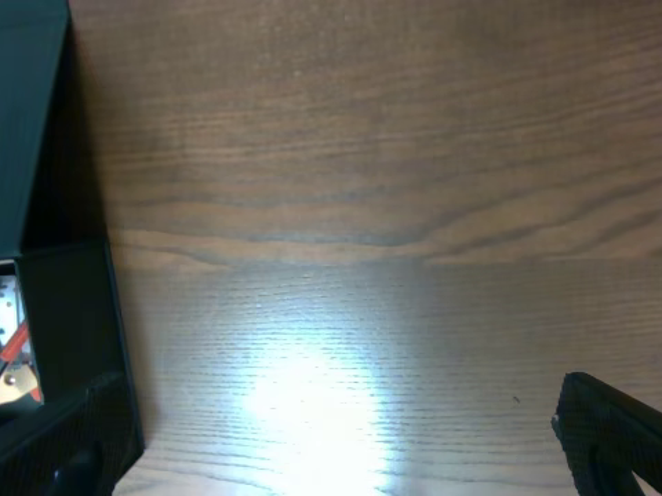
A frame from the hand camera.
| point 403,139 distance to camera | 29.7 centimeters. |
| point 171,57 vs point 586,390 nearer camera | Point 586,390. |
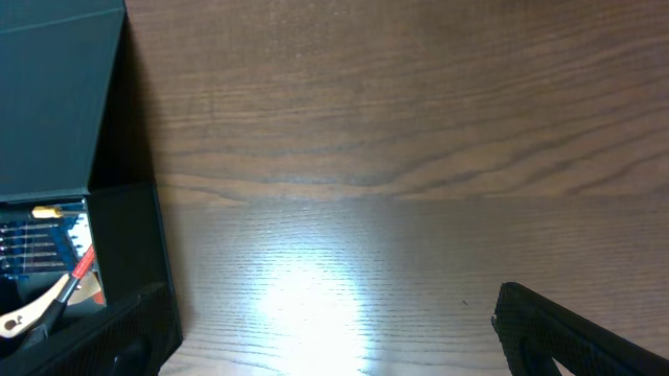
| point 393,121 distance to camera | 29.8 centimeters. |
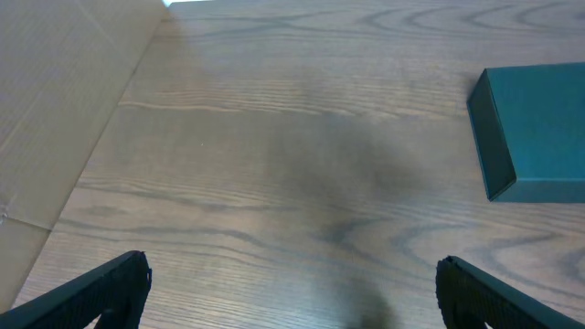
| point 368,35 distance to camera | 61.4 centimeters. |
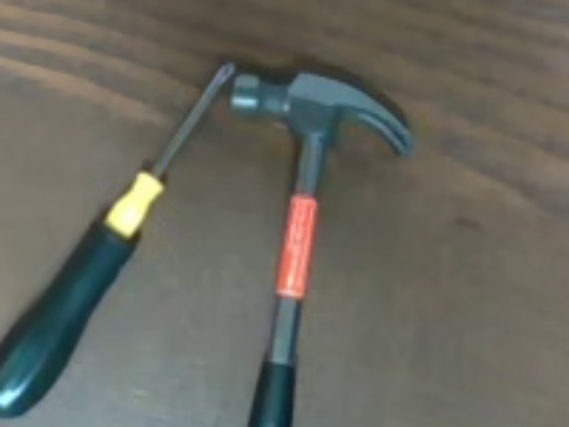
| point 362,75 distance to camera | 35.2 centimeters. |
